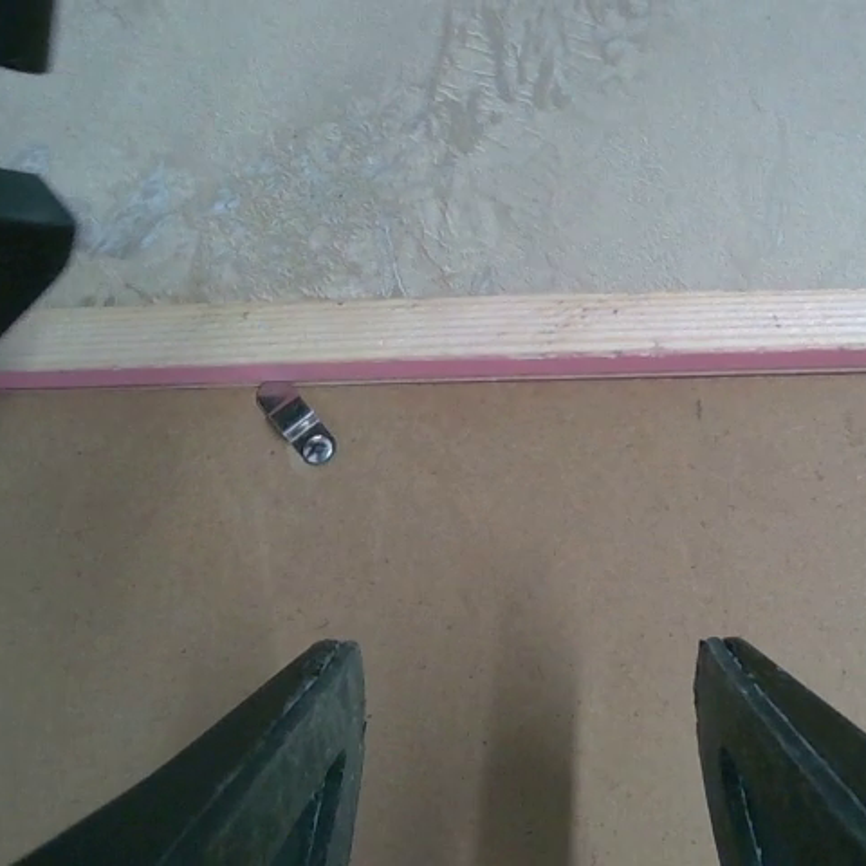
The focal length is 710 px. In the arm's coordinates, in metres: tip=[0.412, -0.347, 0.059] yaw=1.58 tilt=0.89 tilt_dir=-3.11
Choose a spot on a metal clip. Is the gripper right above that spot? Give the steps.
Metal clip: pixel (302, 430)
Spot straight below the gripper: (539, 709)
Gap right in the image ≈ -0.051 m
Gap up in the image ≈ 0.058 m
Image right, in the arm's axes = (cos(yaw), sin(yaw)) = (cos(1.58), sin(1.58)) = (-0.009, 1.000)
Image up, in the arm's axes = (-sin(yaw), cos(yaw)) = (-1.000, -0.009)
Move = gap right × image right + gap up × image up = -0.051 × (-0.009, 1.000) + 0.058 × (-1.000, -0.009) = (-0.058, -0.052) m
Target = tip + move = (0.412, -0.347) + (-0.058, -0.052) = (0.354, -0.399) m
Distance to move = √((-0.058)² + (-0.052)²) = 0.078 m
Lined up (within 0.02 m)? 0.078 ≥ 0.02, so no
